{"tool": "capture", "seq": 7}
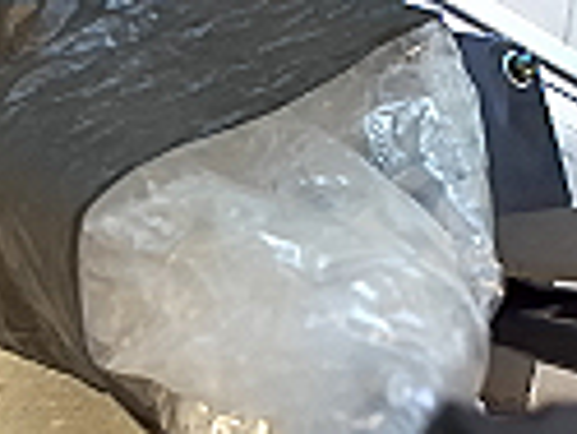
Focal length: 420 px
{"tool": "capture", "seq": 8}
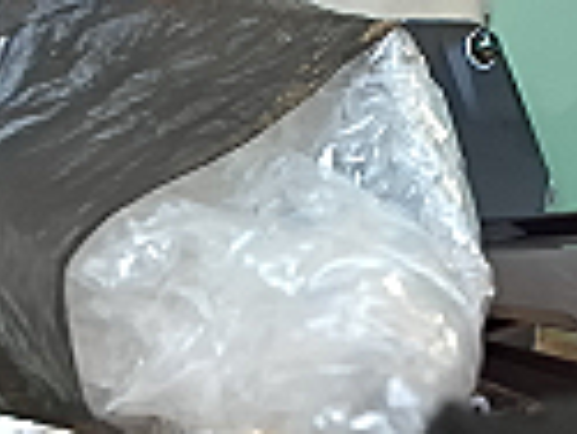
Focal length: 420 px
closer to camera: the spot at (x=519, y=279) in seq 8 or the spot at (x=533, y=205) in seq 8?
Should be the spot at (x=519, y=279) in seq 8.
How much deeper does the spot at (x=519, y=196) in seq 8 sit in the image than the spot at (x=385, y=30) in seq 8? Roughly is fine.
The spot at (x=519, y=196) in seq 8 sits 42 centimeters further back.
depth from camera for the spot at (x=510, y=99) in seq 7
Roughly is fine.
About 55 centimeters from the camera.
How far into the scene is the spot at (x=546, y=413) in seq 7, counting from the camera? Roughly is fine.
Close to 6 centimeters.
